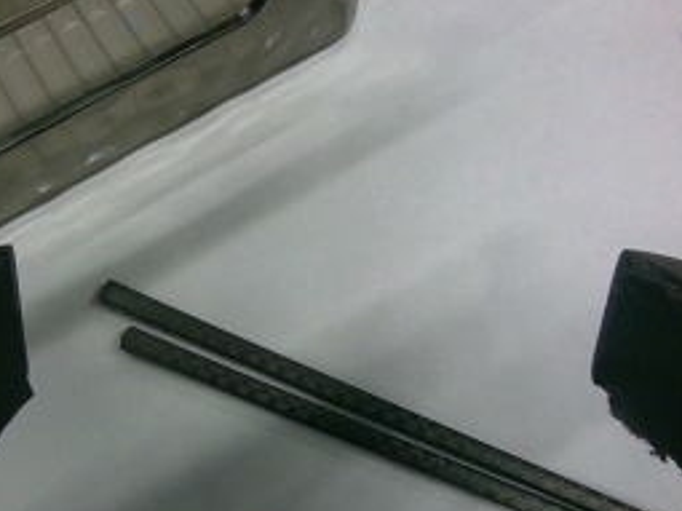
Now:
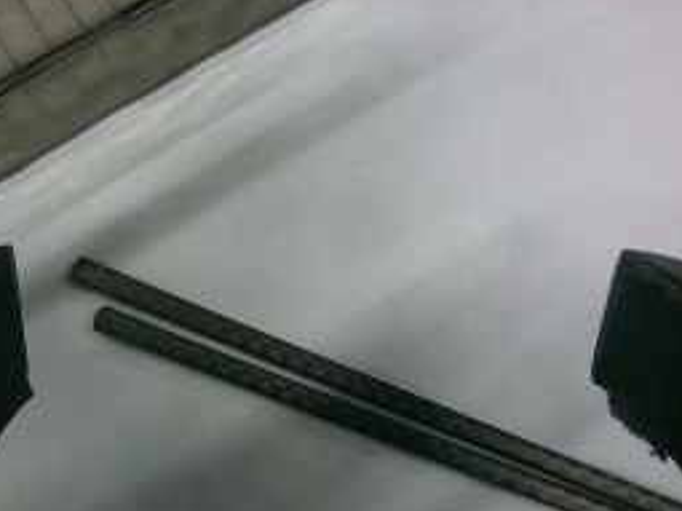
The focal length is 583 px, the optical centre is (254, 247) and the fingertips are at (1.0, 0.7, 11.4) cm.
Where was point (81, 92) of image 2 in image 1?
[113, 127]
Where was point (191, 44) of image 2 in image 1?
[215, 86]
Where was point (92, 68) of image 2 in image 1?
[124, 106]
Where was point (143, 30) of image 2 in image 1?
[172, 74]
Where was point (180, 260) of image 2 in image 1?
[200, 284]
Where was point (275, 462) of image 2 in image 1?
[273, 470]
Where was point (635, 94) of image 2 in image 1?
[624, 140]
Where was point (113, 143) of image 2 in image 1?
[141, 175]
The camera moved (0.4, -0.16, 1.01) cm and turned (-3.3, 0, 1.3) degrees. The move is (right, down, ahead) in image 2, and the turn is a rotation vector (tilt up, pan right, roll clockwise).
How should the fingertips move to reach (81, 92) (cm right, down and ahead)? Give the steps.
Match in image 1: (113, 127)
Lens distortion: small
Without the rotation = (113, 127) rotated by (3.3, 0, -1.3) degrees = (108, 95)
Shift in x = 108 − 81 = 27 px
Pixels from centre = 108 − 254 = -146 px
Depth = (focal length × move right − pixels from centre × move ahead) ÷ shift = (583 × 0.4 − (-146) × 1.01) ÷ 27 = (233.2 − (-147.46)) ÷ 27 = 380.66 ÷ 27 = 14.1 cm
Right of the camera = (x − centre x) × depth ÷ focal length = (81 − 254) × 14.1 ÷ 583 = -4.2 cm
Down from the camera = (y − centre y) × depth ÷ focal length = (92 − 247) × 14.1 ÷ 583 = -3.7 cm
From the fingertips = (right, down, depth) − fingertips = (-4.2, -3.7, 14.1) − (1.0, 0.7, 11.4) = (-5.2, -4.4, 2.7) cm
Between the fingers? no
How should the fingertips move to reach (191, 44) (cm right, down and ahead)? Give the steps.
Match in image 1: (215, 86)
Lens distortion: small
Without the rotation = (215, 86) rotated by (3.3, 0, -1.3) degrees = (210, 50)
Shift in x = 210 − 191 = 19 px
Pixels from centre = 210 − 254 = -44 px
Depth = (focal length × move right − pixels from centre × move ahead) ÷ shift = (583 × 0.4 − (-44) × 1.01) ÷ 19 = (233.2 − (-44.44)) ÷ 19 = 277.64 ÷ 19 = 14.6 cm
Right of the camera = (x − centre x) × depth ÷ focal length = (191 − 254) × 14.6 ÷ 583 = -1.6 cm
Down from the camera = (y − centre y) × depth ÷ focal length = (44 − 247) × 14.6 ÷ 583 = -5.1 cm
From the fingertips = (right, down, depth) − fingertips = (-1.6, -5.1, 14.6) − (1.0, 0.7, 11.4) = (-2.6, -5.8, 3.2) cm
Between the fingers? no
